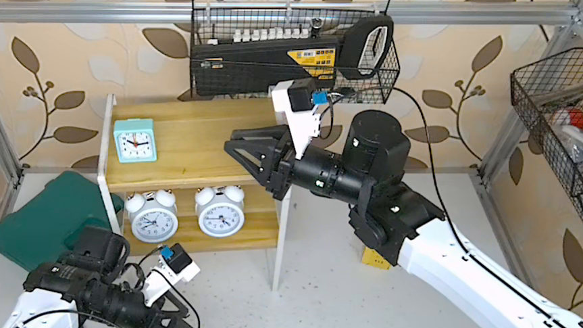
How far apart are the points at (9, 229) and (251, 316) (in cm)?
54.2
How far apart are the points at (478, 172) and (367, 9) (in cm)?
57.1
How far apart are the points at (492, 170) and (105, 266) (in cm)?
101.8
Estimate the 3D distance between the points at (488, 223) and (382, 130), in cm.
72.5
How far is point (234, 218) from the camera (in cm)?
87.3
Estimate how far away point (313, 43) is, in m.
0.841
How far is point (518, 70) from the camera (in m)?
0.858
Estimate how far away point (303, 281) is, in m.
1.028
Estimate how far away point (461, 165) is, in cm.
126.3
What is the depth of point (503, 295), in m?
0.495
